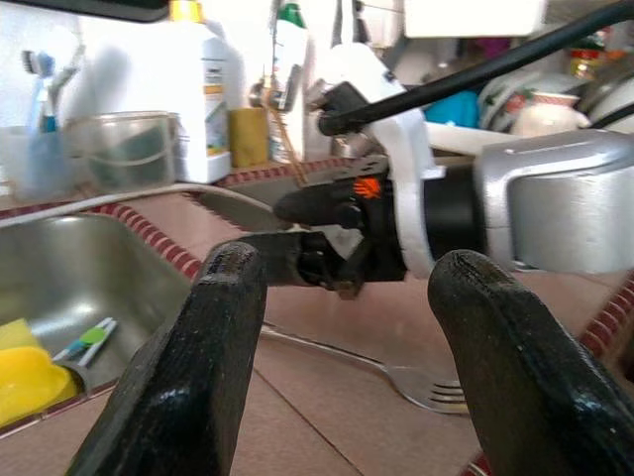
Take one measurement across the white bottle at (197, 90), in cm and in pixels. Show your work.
True size ≈ 7.4 cm
Edge pixels: (165, 92), (223, 90)
Size in pixels = √((223 − 165)² + (92 − 90)²) = 58 px
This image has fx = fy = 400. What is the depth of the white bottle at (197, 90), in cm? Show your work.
Distance = focal length × true size / size in pixels = 400 × 7.4 / 58 = 51.0 cm
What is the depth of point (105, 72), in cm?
52.3
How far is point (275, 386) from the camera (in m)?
0.215
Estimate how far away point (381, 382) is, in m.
0.220
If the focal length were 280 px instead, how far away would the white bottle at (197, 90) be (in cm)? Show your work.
Distance = focal length × true size / size in pixels = 280 × 7.4 / 58 = 35.7 cm
